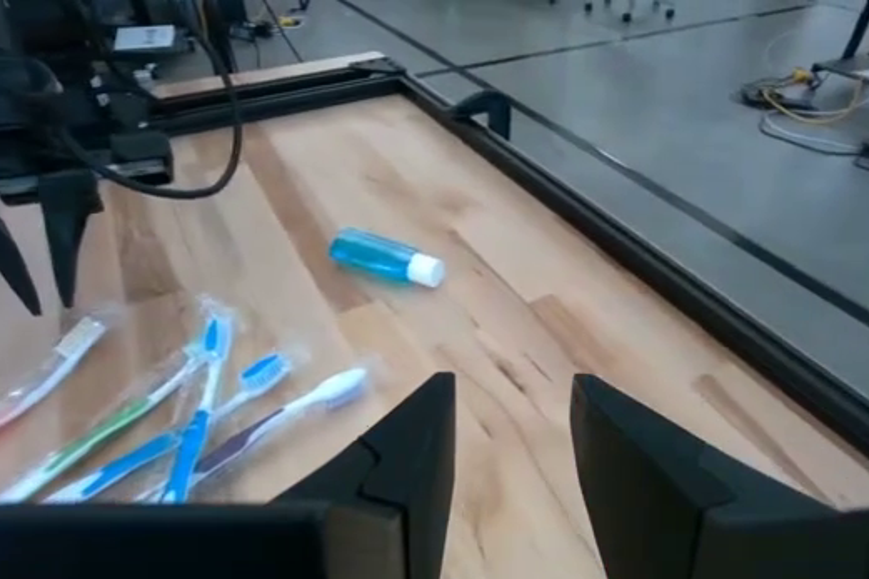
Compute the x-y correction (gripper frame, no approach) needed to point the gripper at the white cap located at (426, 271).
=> Move the gripper 3.9 centimetres to the left and 6.6 centimetres down.
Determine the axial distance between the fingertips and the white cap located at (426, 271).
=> Roughly 29.6 centimetres ahead of the tips.
